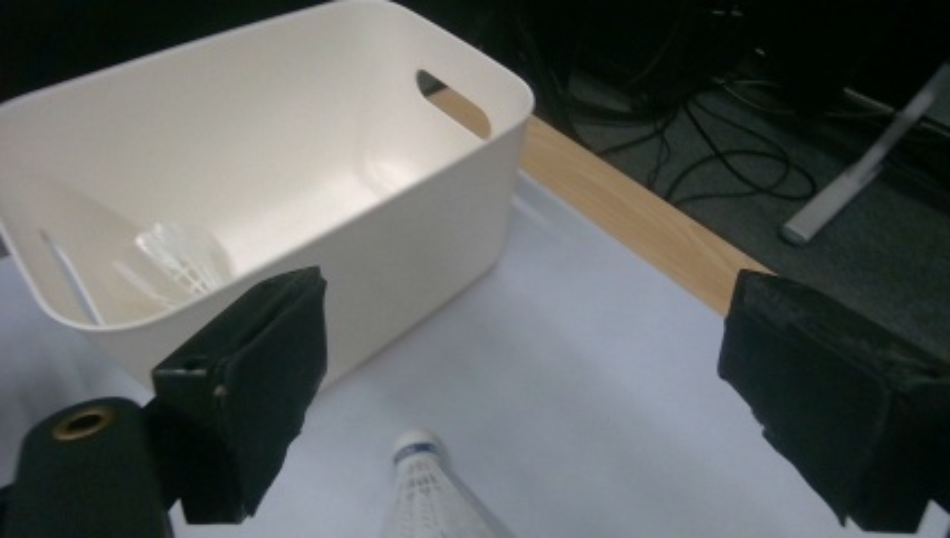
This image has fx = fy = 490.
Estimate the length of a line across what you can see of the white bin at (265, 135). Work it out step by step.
Actual size ≈ 23.0 cm
Edges: (29, 283), (522, 132)
Apparent size = √((522 − 29)² + (283 − 132)²) = 516 px
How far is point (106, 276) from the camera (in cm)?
29.4
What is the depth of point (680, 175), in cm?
146.6
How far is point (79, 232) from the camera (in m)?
0.288
